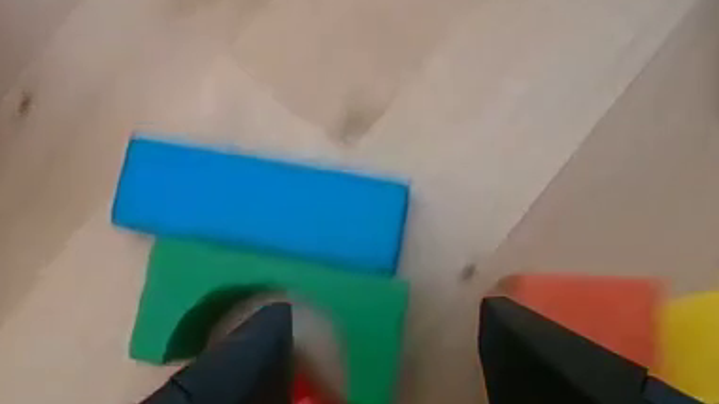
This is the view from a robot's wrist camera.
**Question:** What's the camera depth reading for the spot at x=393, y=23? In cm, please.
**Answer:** Approximately 17.4 centimetres.

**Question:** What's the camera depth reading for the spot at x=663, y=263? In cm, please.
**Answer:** Approximately 16.0 centimetres.

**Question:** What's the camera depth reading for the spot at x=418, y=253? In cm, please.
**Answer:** Approximately 16.3 centimetres.

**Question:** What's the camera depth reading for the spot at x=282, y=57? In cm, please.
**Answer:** Approximately 17.4 centimetres.

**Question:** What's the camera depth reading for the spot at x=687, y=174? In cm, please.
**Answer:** Approximately 16.4 centimetres.

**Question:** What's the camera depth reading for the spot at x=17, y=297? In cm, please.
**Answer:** Approximately 16.5 centimetres.

